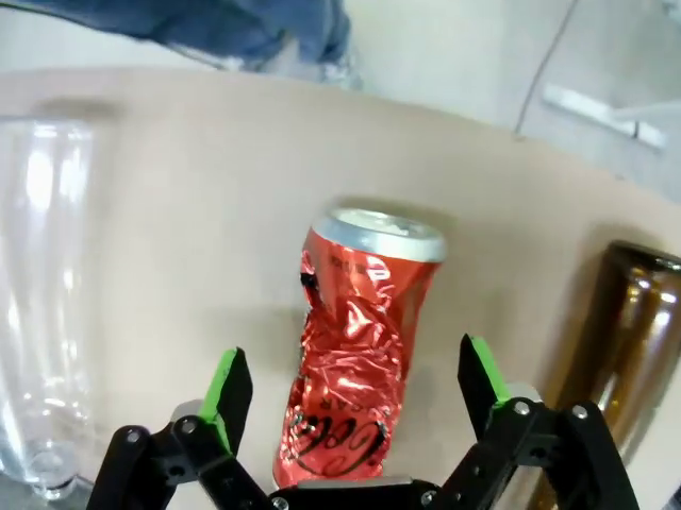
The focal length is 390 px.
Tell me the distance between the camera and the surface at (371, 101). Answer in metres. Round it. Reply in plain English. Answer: Somewhere near 0.15 metres.
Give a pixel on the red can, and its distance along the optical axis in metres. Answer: (366, 307), 0.12 metres
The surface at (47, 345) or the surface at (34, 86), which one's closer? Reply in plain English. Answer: The closer one is the surface at (34, 86).
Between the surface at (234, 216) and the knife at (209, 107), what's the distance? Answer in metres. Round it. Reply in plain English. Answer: I can't spot any knife.
